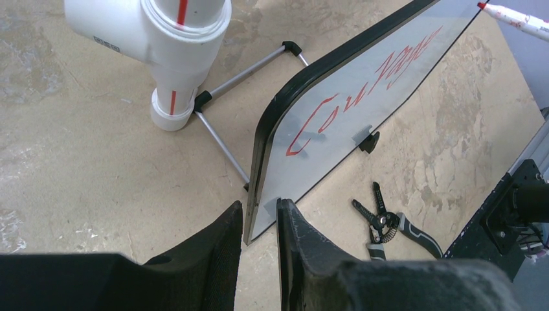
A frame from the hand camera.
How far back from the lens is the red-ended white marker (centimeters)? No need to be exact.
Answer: 19
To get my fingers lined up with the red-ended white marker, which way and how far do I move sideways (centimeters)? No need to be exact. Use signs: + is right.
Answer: 18
